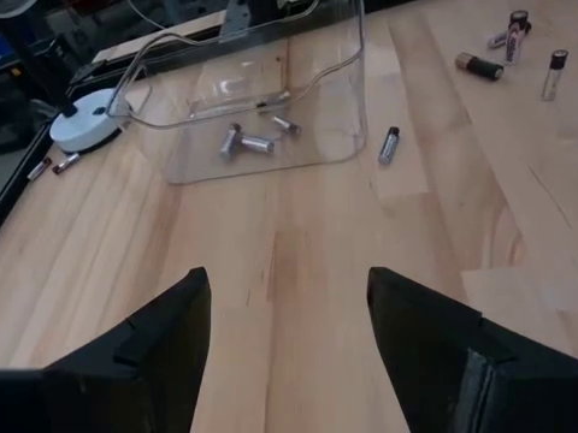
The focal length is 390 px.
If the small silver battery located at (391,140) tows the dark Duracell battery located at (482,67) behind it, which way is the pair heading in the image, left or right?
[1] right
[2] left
[2] left
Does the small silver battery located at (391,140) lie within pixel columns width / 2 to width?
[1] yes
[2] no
[1] yes
